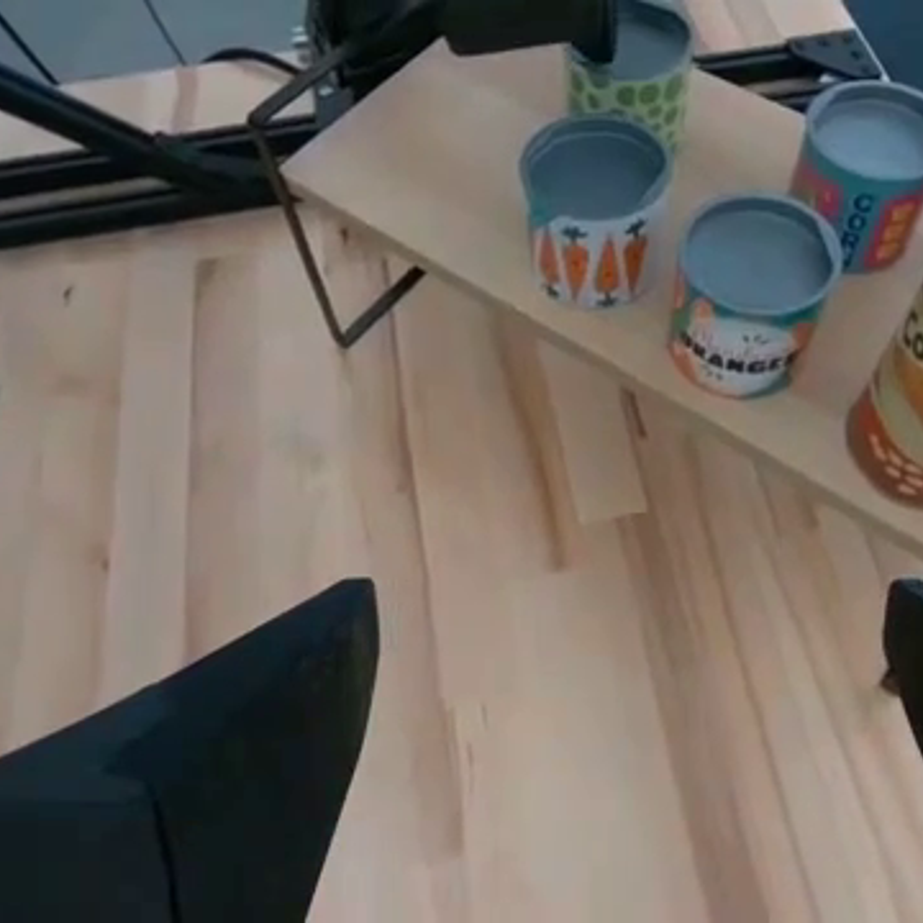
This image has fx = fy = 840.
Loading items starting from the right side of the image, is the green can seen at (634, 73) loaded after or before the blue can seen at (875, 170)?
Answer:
after
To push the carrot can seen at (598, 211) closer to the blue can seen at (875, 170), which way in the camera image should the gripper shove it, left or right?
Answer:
right
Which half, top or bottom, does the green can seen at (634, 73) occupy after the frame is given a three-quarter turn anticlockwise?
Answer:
bottom
